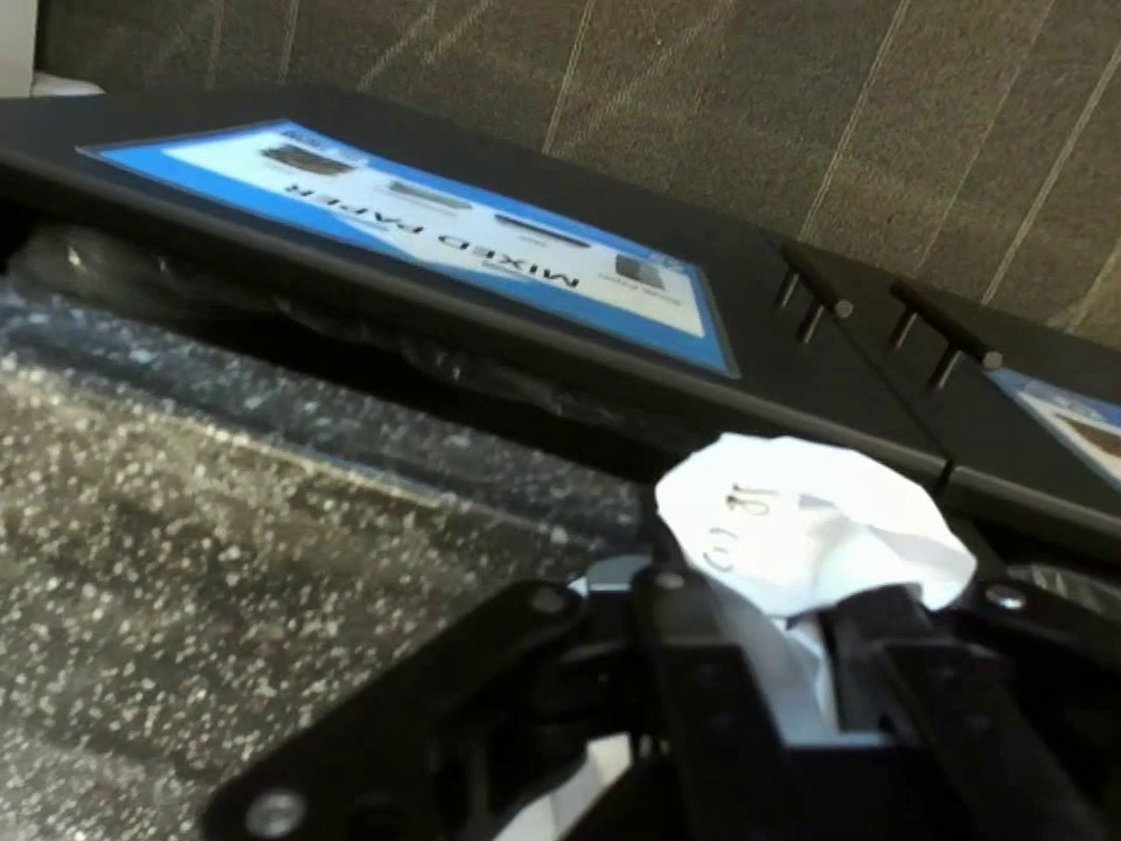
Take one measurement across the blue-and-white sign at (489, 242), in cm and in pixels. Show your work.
Actual size ≈ 28.3 cm
Opposite edges: (183, 138), (714, 319)
Size in pixels = sqrt((714 - 183)^2 + (319 - 138)^2) = 561 px
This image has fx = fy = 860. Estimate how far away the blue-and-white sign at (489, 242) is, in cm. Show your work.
Distance from the camera = focal length * actual size / size in pixels = 860 * 28.3 / 561 = 43.4 cm
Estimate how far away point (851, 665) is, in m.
0.107
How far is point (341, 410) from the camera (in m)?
0.192
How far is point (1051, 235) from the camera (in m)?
0.945
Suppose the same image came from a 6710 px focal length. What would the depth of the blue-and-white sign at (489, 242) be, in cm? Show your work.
Distance from the camera = focal length * actual size / size in pixels = 6710 * 28.3 / 561 = 338.5 cm
